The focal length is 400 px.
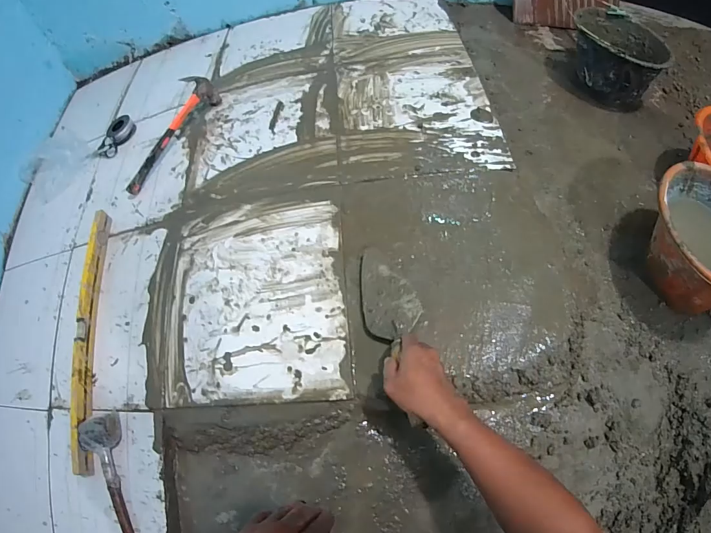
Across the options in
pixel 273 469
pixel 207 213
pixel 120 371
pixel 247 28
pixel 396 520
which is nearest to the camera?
pixel 396 520

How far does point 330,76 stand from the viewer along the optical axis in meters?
0.929

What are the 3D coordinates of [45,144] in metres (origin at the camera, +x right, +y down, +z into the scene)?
(-1.109, -0.463, 1.063)

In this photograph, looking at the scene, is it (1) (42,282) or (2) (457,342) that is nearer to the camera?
(2) (457,342)

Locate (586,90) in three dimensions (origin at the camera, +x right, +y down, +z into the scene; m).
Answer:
(0.616, -0.500, 0.887)

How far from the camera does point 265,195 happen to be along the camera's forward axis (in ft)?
2.592

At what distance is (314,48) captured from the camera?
3.311 ft

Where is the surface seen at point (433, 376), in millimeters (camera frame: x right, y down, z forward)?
(94, 133, 467)

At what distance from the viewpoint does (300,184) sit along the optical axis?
2.581 ft

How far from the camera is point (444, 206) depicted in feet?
2.365

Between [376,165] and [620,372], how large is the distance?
60.9 cm

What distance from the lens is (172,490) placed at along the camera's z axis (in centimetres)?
58.5

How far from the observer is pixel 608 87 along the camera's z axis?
0.784m

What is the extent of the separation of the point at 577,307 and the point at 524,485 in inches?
15.30

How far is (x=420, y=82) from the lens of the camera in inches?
34.58

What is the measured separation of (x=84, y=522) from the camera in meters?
0.542

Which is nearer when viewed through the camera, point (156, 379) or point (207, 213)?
point (156, 379)

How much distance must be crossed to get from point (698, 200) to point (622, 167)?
221 mm

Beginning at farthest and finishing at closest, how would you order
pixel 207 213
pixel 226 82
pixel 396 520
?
pixel 226 82 > pixel 207 213 > pixel 396 520

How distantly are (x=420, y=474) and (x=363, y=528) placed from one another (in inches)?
5.16

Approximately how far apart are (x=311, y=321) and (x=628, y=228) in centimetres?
66.7

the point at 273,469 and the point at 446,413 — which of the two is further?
the point at 273,469

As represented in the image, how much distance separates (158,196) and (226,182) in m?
0.184
